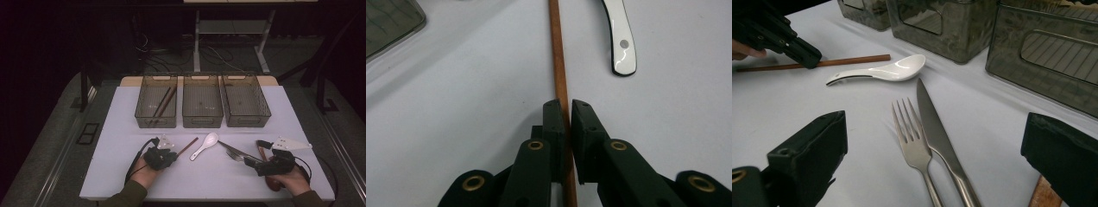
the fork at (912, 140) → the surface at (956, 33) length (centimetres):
13
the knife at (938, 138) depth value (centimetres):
17
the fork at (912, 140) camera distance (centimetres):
17
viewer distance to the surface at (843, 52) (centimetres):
31
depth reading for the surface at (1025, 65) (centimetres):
18
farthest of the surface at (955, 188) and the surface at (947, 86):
surface at (947, 86)
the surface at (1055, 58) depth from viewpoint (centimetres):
22
